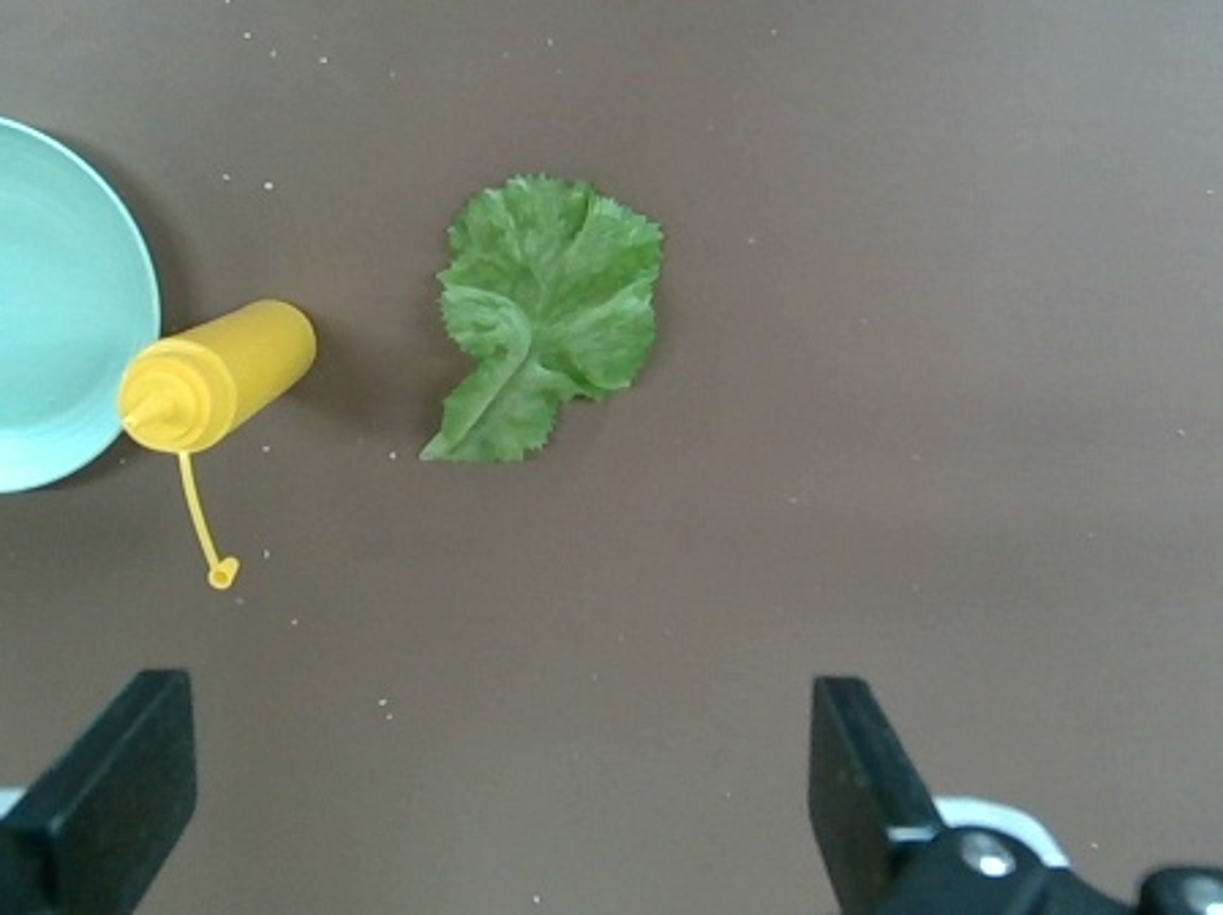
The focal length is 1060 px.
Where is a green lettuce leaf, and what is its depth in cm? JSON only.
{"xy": [548, 284], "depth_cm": 54.7}
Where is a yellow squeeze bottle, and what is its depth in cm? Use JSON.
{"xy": [197, 382], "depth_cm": 41.2}
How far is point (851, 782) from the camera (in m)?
0.12
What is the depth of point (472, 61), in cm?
54.0
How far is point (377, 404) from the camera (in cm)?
56.9
